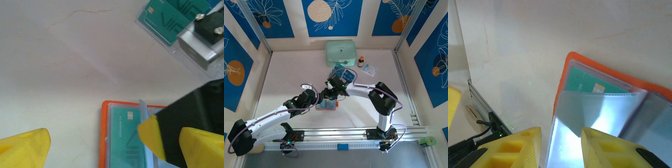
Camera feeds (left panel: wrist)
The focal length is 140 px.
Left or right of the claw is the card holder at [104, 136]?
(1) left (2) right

1

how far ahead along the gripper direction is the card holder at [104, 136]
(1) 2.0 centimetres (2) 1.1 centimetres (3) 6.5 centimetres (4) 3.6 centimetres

3

